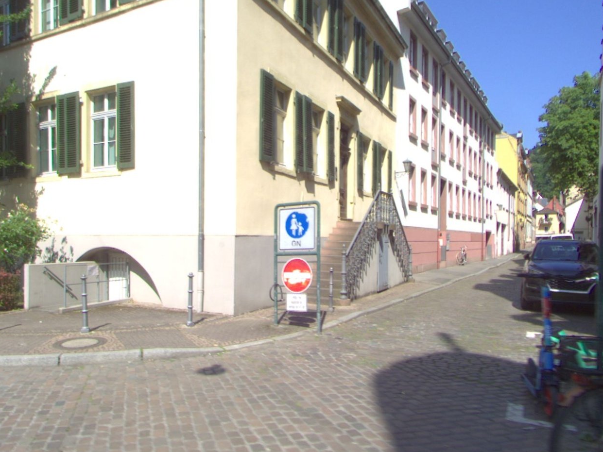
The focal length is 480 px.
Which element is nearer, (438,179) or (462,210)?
(438,179)

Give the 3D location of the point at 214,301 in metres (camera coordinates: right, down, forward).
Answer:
(-1.73, 1.43, 9.33)

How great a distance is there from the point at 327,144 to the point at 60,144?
6.91 meters

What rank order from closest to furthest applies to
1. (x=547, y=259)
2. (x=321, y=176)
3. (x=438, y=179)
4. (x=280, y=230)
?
(x=280, y=230) < (x=547, y=259) < (x=321, y=176) < (x=438, y=179)

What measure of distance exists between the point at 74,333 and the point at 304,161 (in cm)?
671

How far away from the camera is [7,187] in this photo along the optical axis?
12412mm

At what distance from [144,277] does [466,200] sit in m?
26.8

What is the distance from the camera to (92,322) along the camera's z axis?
821 cm

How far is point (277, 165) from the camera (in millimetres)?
10994

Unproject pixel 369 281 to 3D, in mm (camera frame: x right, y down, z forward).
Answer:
(1844, 1456, 13148)

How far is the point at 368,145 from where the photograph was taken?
56.9 feet

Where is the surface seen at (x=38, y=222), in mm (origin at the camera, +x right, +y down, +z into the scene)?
(-6209, -81, 10898)

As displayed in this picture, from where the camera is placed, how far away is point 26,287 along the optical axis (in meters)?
9.71

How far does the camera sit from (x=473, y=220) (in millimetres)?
35203

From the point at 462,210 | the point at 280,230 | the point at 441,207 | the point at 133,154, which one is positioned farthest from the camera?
the point at 462,210

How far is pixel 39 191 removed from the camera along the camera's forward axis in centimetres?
1179

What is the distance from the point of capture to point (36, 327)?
7.55 metres

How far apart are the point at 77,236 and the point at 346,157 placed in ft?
27.0

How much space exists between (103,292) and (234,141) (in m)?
5.23

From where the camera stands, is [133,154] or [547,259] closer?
[133,154]

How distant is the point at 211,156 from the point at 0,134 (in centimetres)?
750

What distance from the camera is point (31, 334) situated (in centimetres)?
715
